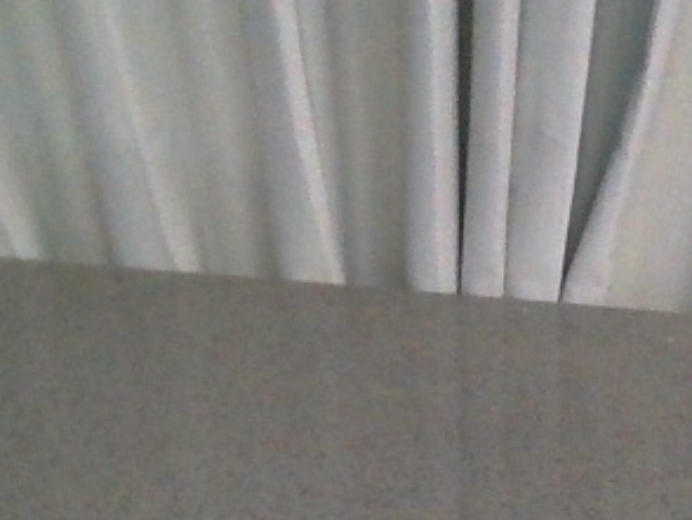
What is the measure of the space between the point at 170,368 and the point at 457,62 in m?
0.270

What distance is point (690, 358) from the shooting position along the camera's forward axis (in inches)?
23.13

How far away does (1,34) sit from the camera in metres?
0.732

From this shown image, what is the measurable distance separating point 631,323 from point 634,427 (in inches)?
5.00

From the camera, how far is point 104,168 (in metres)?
0.739

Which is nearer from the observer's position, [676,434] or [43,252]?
[676,434]

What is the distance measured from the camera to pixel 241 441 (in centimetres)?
53.9

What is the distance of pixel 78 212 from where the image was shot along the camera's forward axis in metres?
0.784

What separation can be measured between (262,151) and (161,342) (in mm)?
155

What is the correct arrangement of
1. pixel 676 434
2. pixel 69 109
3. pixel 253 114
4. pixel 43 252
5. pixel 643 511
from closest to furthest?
1. pixel 643 511
2. pixel 676 434
3. pixel 253 114
4. pixel 69 109
5. pixel 43 252

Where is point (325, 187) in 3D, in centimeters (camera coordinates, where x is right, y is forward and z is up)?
(-1.3, 69.2, 5.1)

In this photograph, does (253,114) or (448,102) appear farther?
(253,114)

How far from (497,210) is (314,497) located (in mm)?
251

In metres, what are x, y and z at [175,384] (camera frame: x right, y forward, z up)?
(-0.108, 0.602, -0.080)

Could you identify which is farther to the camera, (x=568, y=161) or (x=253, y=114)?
(x=253, y=114)

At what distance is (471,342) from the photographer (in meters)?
0.627

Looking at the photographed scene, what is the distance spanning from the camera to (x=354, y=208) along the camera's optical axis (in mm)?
705

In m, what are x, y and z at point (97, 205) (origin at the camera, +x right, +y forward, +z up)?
(-0.195, 0.772, 0.040)

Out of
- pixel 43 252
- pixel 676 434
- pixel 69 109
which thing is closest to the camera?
pixel 676 434

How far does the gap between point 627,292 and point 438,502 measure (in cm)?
26.0

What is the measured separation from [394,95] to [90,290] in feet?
0.909

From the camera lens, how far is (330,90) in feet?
2.179

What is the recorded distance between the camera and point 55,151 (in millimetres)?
764
